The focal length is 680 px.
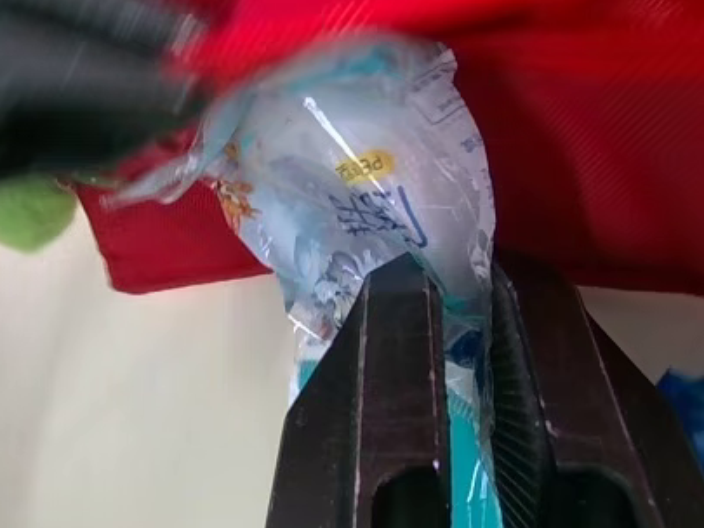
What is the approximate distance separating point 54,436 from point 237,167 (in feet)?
0.419

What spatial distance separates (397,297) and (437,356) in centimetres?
1.1

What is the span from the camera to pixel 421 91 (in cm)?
8.4

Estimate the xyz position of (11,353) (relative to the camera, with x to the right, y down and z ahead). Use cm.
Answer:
(-10.5, 2.7, 21.6)

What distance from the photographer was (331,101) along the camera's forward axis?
0.287 ft

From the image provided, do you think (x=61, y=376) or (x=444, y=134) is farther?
(x=61, y=376)

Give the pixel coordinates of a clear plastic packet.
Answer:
[358, 193]

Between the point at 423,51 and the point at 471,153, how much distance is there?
0.014 meters

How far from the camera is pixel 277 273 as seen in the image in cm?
10.7

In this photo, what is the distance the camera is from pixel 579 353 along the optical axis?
68mm

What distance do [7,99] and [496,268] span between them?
65mm

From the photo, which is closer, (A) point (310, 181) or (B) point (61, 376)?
(A) point (310, 181)

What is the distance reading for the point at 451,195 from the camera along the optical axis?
8.4cm

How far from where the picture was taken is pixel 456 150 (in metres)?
0.084

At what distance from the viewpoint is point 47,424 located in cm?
19.7

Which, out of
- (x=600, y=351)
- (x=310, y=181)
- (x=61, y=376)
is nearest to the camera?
(x=600, y=351)

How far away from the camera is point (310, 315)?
0.104 metres

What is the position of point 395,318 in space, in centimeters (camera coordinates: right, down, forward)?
(0.5, 0.6, 7.4)
